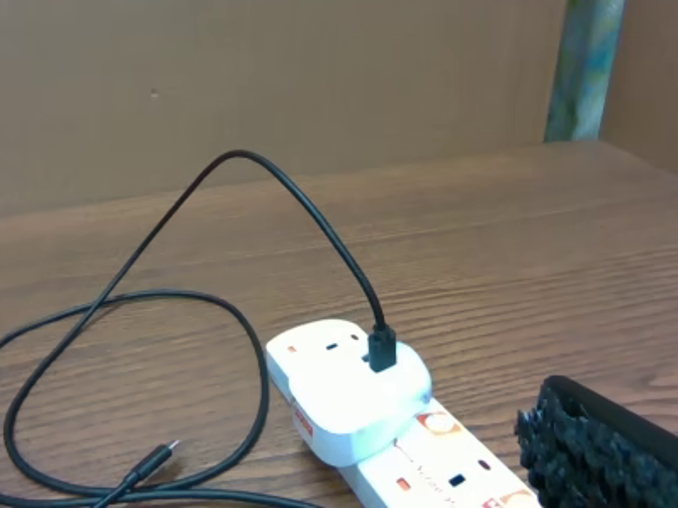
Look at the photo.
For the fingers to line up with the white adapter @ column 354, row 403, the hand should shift 4.0 centimetres to the right.
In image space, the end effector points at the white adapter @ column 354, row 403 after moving down.
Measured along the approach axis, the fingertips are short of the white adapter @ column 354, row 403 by 12.8 centimetres.
